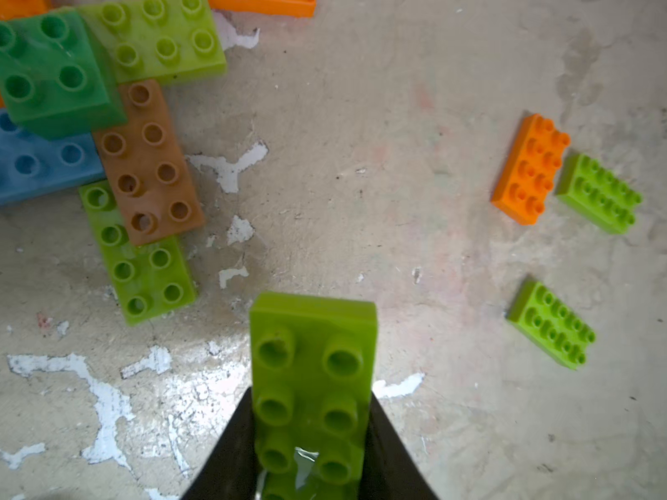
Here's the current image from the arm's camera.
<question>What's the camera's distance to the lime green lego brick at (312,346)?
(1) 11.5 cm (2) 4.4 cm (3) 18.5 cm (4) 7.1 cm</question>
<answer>4</answer>
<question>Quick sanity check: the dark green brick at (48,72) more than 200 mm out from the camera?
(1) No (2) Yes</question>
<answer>1</answer>
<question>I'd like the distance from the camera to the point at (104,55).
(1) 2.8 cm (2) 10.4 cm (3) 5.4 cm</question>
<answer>2</answer>
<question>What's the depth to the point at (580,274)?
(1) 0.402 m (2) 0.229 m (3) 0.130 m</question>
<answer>2</answer>
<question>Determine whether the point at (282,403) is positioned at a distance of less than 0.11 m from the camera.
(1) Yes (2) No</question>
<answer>1</answer>
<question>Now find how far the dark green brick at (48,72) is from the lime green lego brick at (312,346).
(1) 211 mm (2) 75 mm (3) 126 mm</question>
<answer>3</answer>
